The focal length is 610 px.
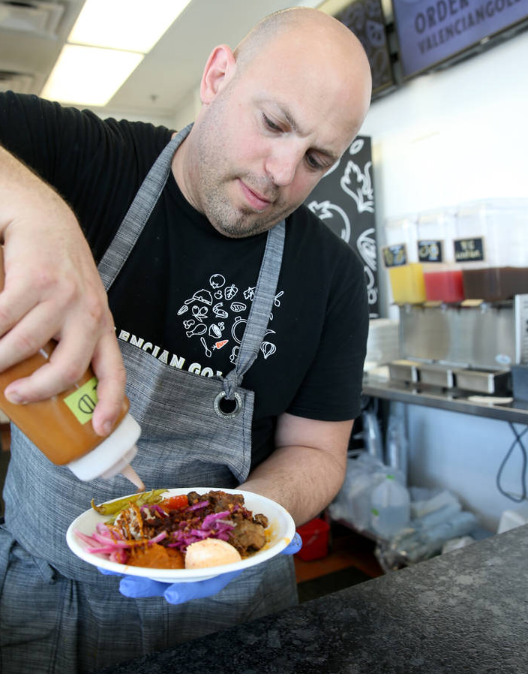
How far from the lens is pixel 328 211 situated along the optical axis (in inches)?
136

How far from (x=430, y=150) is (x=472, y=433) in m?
1.48

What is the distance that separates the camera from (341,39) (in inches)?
48.1

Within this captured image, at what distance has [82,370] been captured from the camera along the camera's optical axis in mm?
668

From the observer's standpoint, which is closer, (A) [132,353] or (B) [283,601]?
(A) [132,353]

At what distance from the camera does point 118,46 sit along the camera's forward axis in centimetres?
464

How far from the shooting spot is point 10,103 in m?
1.18

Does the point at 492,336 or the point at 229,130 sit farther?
the point at 492,336

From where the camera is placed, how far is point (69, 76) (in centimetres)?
520

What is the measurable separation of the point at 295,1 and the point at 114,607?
162 inches

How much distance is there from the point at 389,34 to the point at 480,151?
881mm

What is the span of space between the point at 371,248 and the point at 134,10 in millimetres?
2284

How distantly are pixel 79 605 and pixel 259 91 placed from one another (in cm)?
108

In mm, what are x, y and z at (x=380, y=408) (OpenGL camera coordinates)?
(670, -410, -3496)

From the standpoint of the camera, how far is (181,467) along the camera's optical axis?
123 cm

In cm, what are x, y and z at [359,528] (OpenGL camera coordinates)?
(48, -97, -310)

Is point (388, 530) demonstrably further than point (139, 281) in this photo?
Yes

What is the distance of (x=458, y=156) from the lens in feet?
9.83

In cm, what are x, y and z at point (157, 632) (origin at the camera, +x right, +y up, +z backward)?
(-21, -58, -121)

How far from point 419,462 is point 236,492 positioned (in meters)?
2.61

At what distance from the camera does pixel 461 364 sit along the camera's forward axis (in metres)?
2.55

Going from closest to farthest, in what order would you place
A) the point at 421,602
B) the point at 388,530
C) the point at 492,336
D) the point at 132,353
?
the point at 421,602
the point at 132,353
the point at 492,336
the point at 388,530

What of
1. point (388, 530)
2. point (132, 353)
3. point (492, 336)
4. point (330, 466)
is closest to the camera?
point (132, 353)
